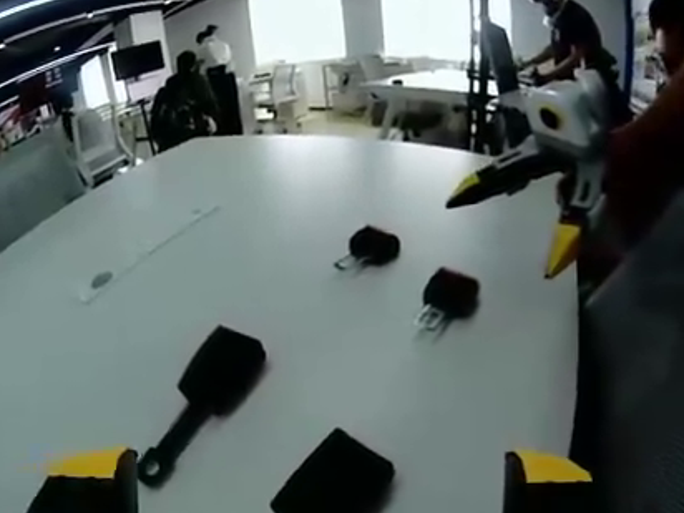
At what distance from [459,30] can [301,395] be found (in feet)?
13.688

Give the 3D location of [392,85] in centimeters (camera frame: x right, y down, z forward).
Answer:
(31.0, -101.2, 189.2)

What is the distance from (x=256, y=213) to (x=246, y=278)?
0.175 meters

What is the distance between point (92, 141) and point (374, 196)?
269.3 centimetres

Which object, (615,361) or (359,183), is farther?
(359,183)

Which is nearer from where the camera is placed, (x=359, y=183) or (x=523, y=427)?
(x=523, y=427)

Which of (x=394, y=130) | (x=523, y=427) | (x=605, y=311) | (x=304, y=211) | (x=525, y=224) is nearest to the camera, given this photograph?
(x=523, y=427)

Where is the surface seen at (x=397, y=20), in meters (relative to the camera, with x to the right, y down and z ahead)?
(0.697, -2.791, 3.444)

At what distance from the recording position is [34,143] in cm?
74.8

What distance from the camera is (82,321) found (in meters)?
0.364

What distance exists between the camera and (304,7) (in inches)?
148.95

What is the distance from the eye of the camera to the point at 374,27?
3.605 m

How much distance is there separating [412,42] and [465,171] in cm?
374.9

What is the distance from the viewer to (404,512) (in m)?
0.187

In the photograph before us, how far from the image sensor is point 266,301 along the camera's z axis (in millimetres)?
375

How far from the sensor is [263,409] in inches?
10.37

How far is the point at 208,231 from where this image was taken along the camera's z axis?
0.521 m

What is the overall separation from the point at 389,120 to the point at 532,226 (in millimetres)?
1822

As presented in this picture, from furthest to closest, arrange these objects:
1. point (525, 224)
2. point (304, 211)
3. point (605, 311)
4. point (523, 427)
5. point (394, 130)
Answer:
point (394, 130)
point (304, 211)
point (525, 224)
point (605, 311)
point (523, 427)

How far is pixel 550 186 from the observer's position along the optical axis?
0.579 metres

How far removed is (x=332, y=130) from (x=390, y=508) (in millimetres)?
3616

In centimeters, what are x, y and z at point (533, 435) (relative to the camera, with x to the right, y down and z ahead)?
(15.3, 13.6, 21.9)

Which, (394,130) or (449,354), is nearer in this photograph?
(449,354)
